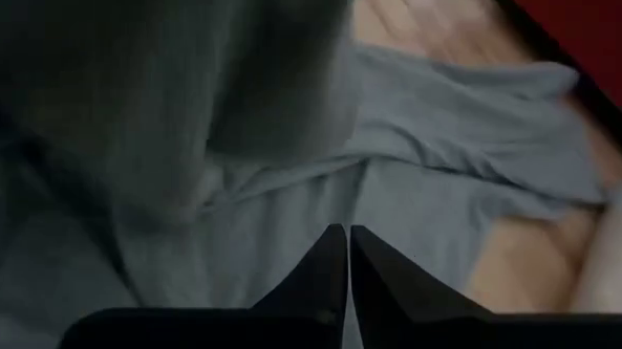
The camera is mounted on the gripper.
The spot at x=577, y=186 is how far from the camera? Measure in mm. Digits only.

354

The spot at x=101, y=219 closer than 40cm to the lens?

yes

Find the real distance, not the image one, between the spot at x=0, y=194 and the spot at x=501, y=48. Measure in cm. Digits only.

56.1

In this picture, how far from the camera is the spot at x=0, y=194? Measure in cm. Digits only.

16.3

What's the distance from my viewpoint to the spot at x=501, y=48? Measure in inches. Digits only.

19.0

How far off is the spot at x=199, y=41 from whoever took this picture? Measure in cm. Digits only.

9.9

